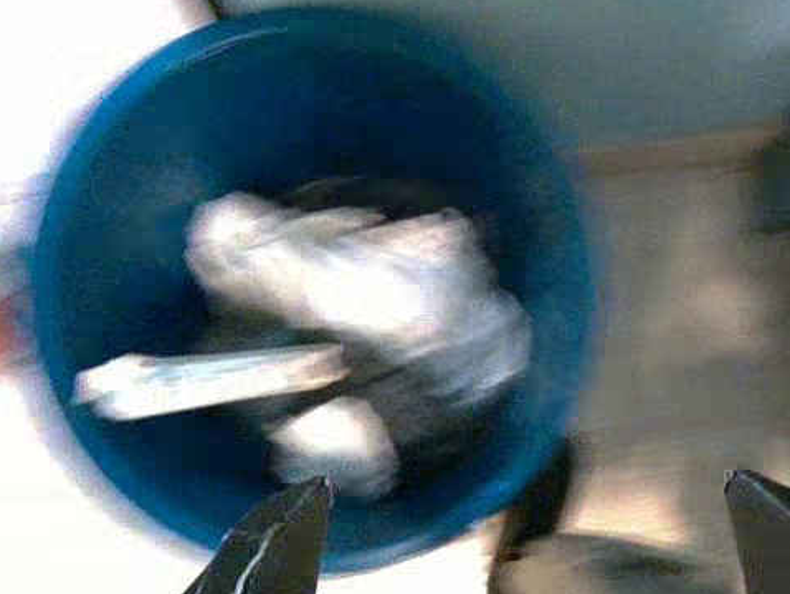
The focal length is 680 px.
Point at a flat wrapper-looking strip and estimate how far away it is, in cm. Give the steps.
Pixel: (209, 376)
Endpoints: (76, 397), (341, 353)
Span in the image = √((341 - 76)² + (397 - 353)²) = 269 px
Physical span ≈ 15.6 cm
Distance from the camera = focal length · physical span / span in the image = 680 · 15.6 / 269 = 39.4 cm
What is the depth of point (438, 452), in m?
0.492
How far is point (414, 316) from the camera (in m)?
0.474
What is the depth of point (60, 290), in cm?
37.7
